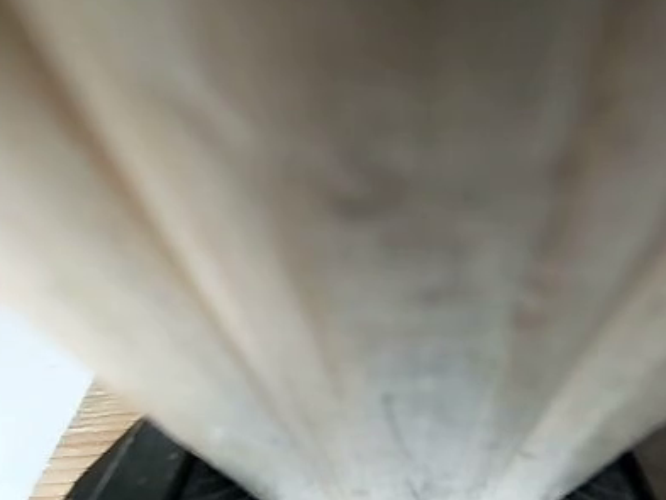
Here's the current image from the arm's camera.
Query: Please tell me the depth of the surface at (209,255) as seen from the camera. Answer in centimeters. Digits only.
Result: 4.5
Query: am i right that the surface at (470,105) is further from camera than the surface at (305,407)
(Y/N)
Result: N
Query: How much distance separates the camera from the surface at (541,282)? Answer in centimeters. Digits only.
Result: 4.3
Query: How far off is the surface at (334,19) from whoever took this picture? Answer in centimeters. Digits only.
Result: 3.5
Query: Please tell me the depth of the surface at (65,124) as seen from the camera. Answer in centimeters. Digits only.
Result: 4.0
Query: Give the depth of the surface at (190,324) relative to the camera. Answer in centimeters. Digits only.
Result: 5.0
